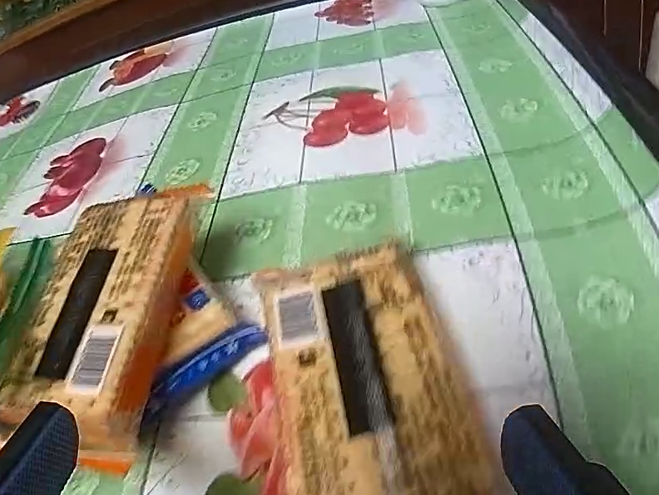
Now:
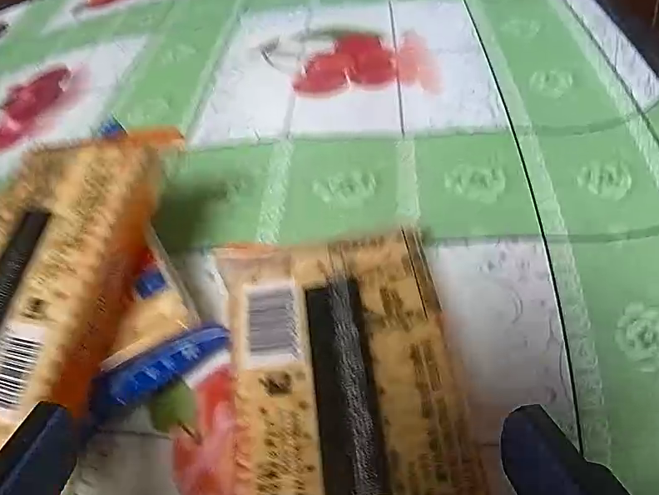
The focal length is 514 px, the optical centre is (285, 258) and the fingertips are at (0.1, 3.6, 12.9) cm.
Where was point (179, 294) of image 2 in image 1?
[221, 305]
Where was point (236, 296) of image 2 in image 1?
[269, 302]
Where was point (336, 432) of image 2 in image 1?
[352, 387]
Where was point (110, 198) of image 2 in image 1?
[161, 235]
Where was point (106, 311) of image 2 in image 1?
[163, 319]
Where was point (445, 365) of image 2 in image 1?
[432, 332]
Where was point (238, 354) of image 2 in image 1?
[274, 341]
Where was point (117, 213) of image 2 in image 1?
[167, 245]
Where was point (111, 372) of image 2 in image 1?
[170, 368]
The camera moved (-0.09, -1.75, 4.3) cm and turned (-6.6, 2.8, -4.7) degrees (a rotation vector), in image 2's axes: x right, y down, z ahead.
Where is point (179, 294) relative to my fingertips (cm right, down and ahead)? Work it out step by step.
Same point in image 1: (221, 305)
Lens distortion: small
Without the rotation = (221, 305) rotated by (6.6, -2.8, 4.7) degrees = (194, 239)
Shift in y = 239 − 294 = -55 px
Pixels from centre = 239 − 258 = -19 px
Depth = (focal length × move down − pixels from centre × move ahead) / shift = (514 × (-1.75) − (-19) × 4.3) / (-55) = (-899.5 − (-81.7)) / (-55) = -817.8 / (-55) = 14.9 cm
Right of the camera = (x − centre x) × depth / focal length = (179 − 285) × 14.9 / 514 = -3.1 cm
Down from the camera = (y − centre y) × depth / focal length = (294 − 258) × 14.9 / 514 = 1.0 cm
From the fingertips = (right, down, depth) − fingertips = (-3.1, 1.0, 14.9) − (0.1, 3.6, 12.9) = (-3.2, -2.6, 2.0) cm
If I closed now, would that point be between the fingertips? no
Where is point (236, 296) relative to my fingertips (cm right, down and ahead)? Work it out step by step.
Same point in image 1: (269, 302)
Lens distortion: small
Without the rotation = (269, 302) rotated by (6.6, -2.8, 4.7) degrees = (243, 240)
Shift in y = 240 − 296 = -56 px
Pixels from centre = 240 − 258 = -18 px
Depth = (focal length × move down − pixels from centre × move ahead) / shift = (514 × (-1.75) − (-18) × 4.3) / (-56) = (-899.5 − (-77.4)) / (-56) = -822.1 / (-56) = 14.7 cm
Right of the camera = (x − centre x) × depth / focal length = (236 − 285) × 14.7 / 514 = -1.4 cm
Down from the camera = (y − centre y) × depth / focal length = (296 − 258) × 14.7 / 514 = 1.1 cm
From the fingertips = (right, down, depth) − fingertips = (-1.4, 1.1, 14.7) − (0.1, 3.6, 12.9) = (-1.5, -2.5, 1.8) cm
If I closed now, would that point be between the fingertips? no
